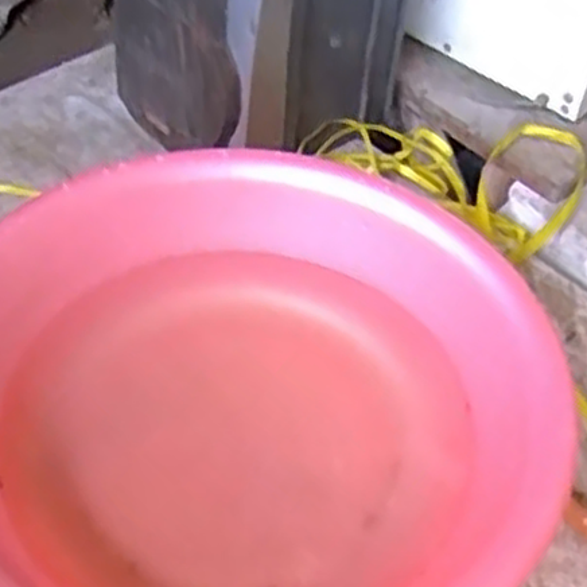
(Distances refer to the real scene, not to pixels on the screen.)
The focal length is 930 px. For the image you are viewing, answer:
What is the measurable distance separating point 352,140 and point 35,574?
1.748 ft

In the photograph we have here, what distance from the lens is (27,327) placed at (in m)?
0.680

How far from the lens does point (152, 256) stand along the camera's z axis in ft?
2.413

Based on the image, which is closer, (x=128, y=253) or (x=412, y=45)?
(x=128, y=253)

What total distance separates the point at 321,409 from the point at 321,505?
0.255ft

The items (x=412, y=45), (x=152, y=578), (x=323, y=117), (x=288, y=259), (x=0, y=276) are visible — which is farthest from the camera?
(x=412, y=45)

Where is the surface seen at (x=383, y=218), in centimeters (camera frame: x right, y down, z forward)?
(6.9, -5.8, 72.4)

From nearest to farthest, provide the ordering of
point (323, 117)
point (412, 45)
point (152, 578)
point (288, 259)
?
point (152, 578)
point (288, 259)
point (323, 117)
point (412, 45)

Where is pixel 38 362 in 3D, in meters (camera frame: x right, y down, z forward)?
(-0.187, 0.051, 0.673)

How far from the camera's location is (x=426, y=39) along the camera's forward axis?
3.244 ft

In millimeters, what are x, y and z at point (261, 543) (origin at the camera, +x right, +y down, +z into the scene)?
(-21, 168, 622)

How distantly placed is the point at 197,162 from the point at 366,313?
0.595 feet

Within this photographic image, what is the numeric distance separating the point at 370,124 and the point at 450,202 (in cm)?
11.2

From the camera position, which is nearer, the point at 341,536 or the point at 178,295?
the point at 341,536

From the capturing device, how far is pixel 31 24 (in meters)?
2.210

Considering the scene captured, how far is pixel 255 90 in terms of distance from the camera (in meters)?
0.801

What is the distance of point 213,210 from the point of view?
2.450 ft

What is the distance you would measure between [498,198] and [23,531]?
55.1 centimetres

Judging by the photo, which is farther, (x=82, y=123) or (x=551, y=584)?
(x=82, y=123)

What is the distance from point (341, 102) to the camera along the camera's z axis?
893 millimetres

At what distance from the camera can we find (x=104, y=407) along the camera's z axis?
68.1 centimetres

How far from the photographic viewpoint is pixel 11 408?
25.34 inches

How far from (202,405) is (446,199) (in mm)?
322
